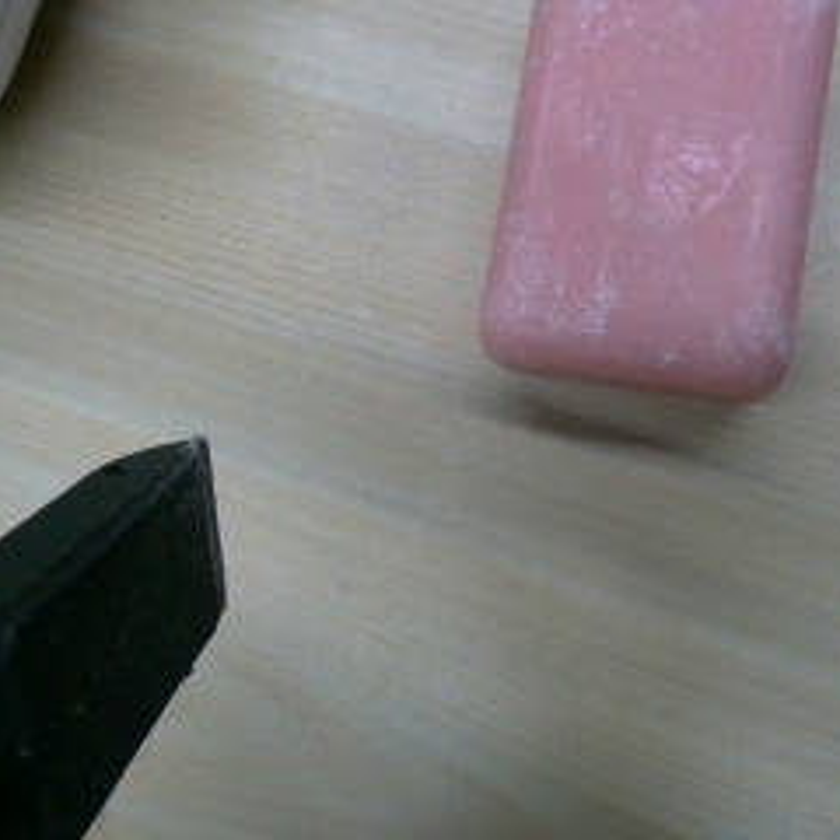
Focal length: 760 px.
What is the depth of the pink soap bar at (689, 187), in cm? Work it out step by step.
Actual size ≈ 5.0 cm
Edge pixels: (508, 162), (810, 205)
Apparent size = √((810 − 508)² + (205 − 162)²) = 305 px
Depth = focal length × actual size / apparent size = 760 × 5.0 / 305 = 12.5 cm
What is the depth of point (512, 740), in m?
0.150
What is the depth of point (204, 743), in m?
0.156
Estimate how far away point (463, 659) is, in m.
0.152
